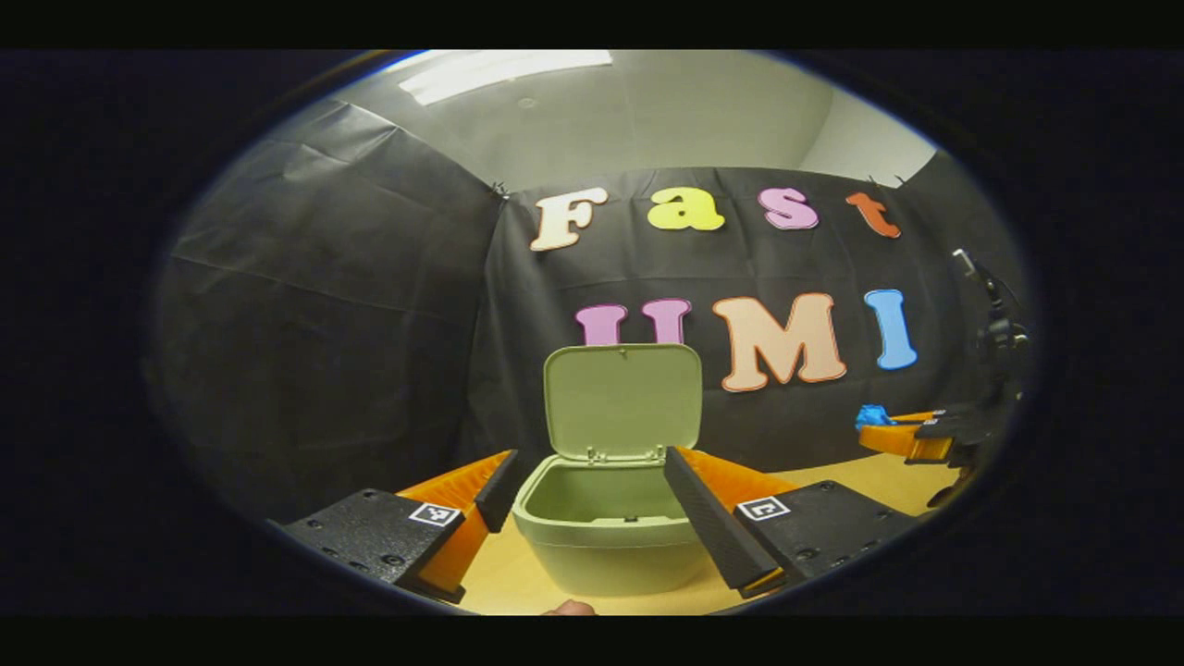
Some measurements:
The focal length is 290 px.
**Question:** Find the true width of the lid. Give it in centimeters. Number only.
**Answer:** 19

